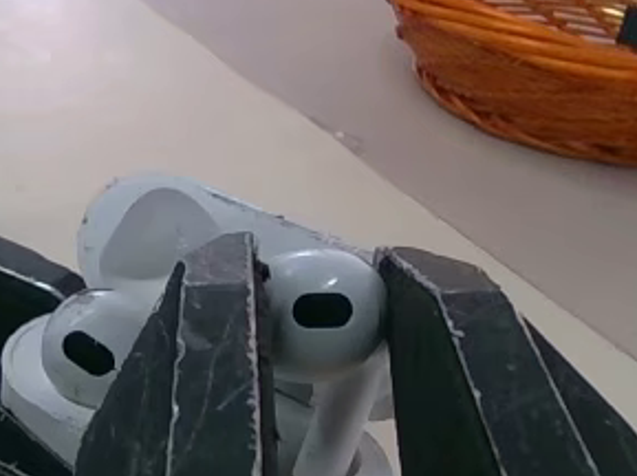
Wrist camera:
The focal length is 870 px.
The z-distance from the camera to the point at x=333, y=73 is 0.49 metres.
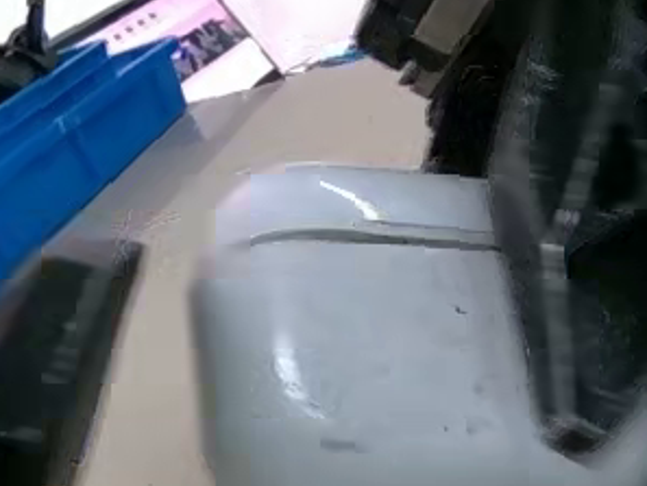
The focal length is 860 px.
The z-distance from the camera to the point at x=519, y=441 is 0.08 metres.
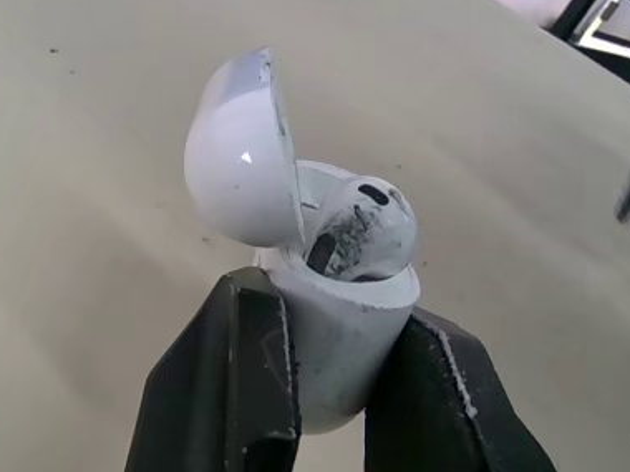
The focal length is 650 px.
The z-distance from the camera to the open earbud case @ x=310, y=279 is 0.08 metres.
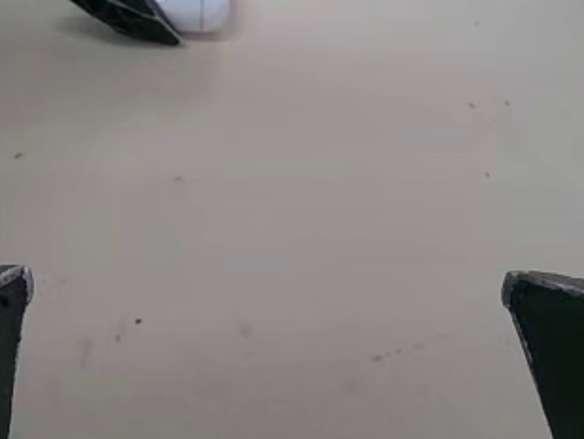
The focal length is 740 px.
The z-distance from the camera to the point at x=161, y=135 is 0.31 metres.
